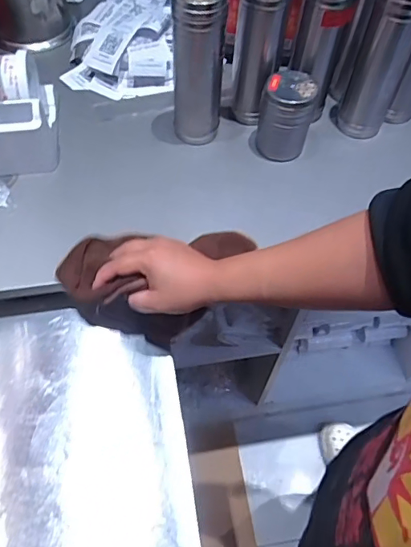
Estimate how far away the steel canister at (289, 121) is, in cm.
62.4
